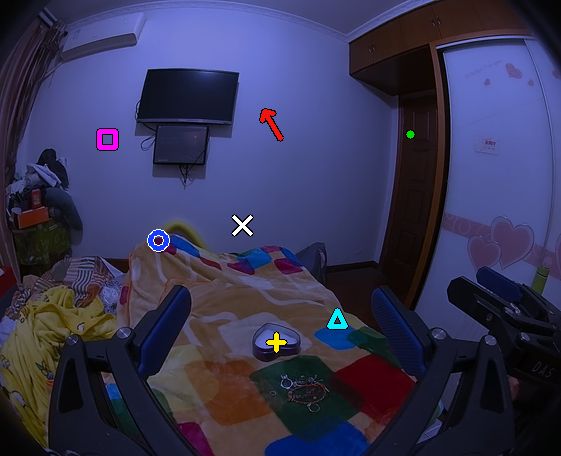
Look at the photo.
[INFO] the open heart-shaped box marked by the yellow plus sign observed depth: 41.4 centimetres
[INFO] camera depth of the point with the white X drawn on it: 171.9 centimetres
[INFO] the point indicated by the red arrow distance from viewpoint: 154.1 centimetres
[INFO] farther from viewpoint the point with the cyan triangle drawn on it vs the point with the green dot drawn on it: the point with the green dot drawn on it
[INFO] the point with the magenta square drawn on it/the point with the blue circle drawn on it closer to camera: the point with the blue circle drawn on it
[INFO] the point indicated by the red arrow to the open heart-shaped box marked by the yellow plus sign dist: 162.2 centimetres
